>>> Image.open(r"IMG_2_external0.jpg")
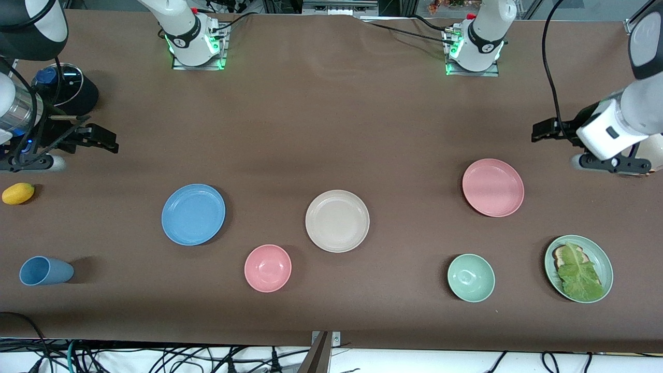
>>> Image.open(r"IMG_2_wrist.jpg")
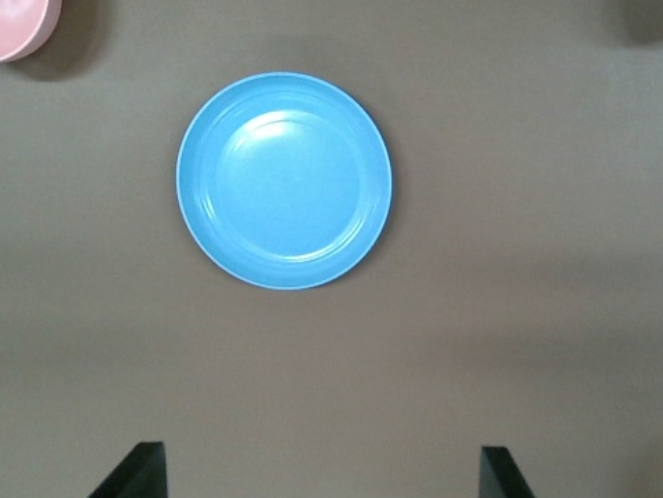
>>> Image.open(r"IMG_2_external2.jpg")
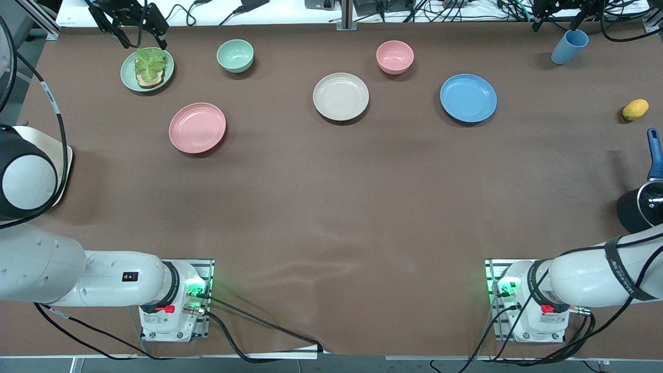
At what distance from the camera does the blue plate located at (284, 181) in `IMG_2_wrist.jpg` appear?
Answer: 51.4 cm
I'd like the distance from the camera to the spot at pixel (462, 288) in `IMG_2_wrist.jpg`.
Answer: 52.6 cm
